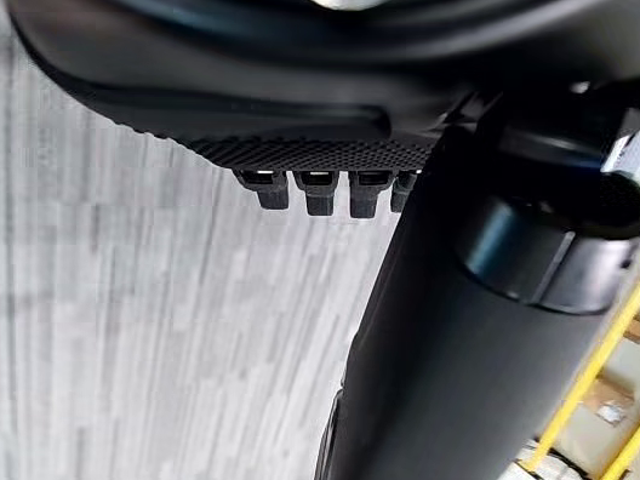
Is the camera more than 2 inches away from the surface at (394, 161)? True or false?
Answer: True
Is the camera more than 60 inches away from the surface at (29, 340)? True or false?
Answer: False
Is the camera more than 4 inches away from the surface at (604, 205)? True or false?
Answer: False
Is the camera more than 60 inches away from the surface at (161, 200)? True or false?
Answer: False
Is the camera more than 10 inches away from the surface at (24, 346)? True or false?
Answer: True
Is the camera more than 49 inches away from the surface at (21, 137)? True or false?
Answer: False
